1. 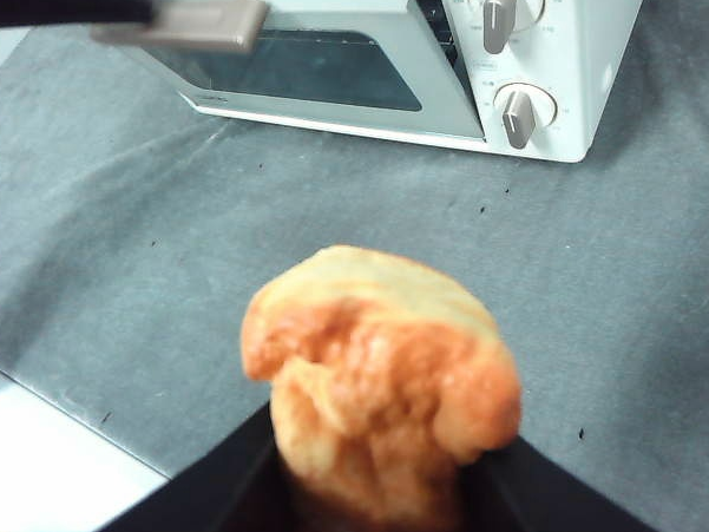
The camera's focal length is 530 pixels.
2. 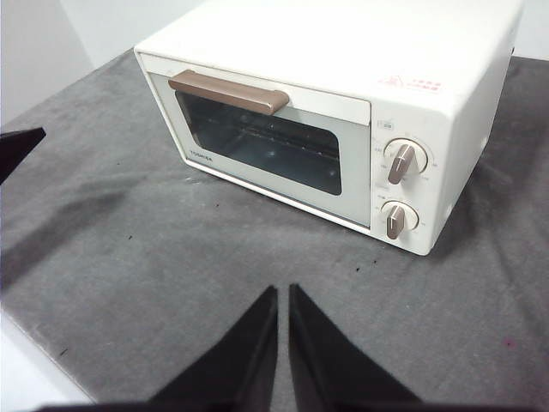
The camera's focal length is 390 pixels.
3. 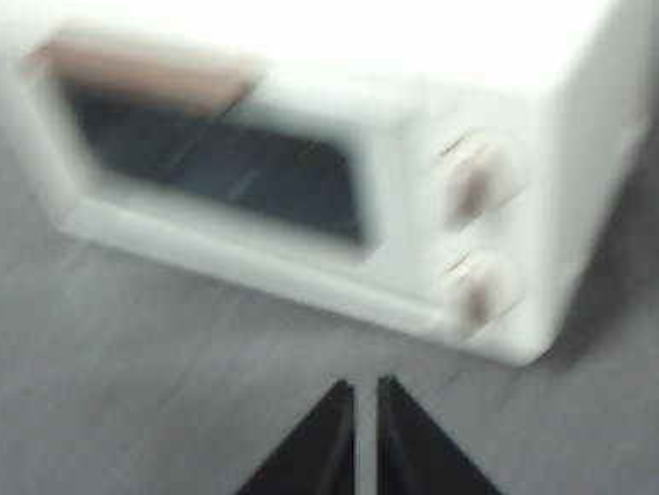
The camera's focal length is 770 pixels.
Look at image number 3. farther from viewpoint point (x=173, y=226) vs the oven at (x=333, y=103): Point (x=173, y=226).
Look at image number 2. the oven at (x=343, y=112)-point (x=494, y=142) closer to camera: The oven at (x=343, y=112).
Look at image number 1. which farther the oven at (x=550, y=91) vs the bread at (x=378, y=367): The oven.
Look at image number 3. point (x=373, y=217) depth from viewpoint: 41.1cm.
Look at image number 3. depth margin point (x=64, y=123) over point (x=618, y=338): 7.1cm.
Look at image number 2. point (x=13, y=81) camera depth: 119.9cm.
